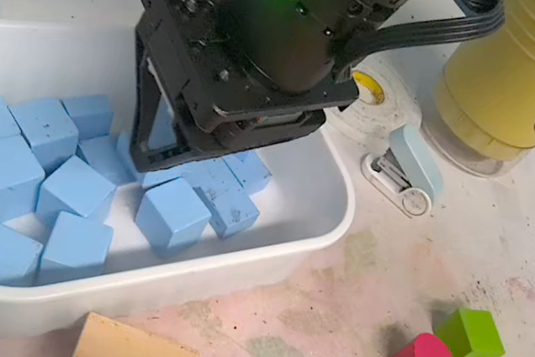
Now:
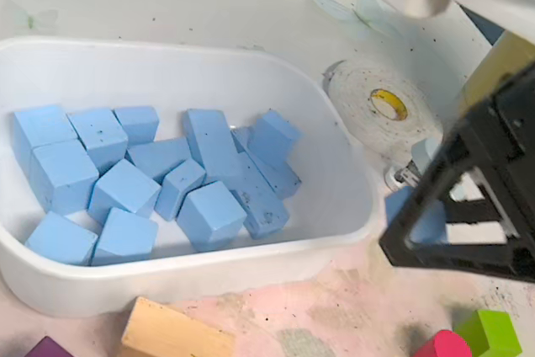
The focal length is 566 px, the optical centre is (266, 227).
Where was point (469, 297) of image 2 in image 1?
[449, 293]
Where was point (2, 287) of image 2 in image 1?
out of view
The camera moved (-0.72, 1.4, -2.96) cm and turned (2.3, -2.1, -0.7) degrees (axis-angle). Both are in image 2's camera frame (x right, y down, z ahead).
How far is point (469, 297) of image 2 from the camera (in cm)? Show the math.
In image 1: (449, 293)
Lens distortion: small
With the camera's turn undone = (449, 293) rotated by (-2.3, 2.1, 0.7) degrees = (472, 320)
Parallax in y = 320 - 297 = 23 px
Pixels from centre = 320 - 227 = 93 px
Depth = (focal length · move down - pixels from centre · move ahead) / parallax = (566 · 1.4 - 93 · (-2.96)) / 23 = (792.4 - (-275.28)) / 23 = 1067.68 / 23 = 46.4 cm
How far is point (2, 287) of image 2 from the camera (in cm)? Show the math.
In image 1: out of view, so can't triangulate
Estimated depth ≈ 31.7 cm
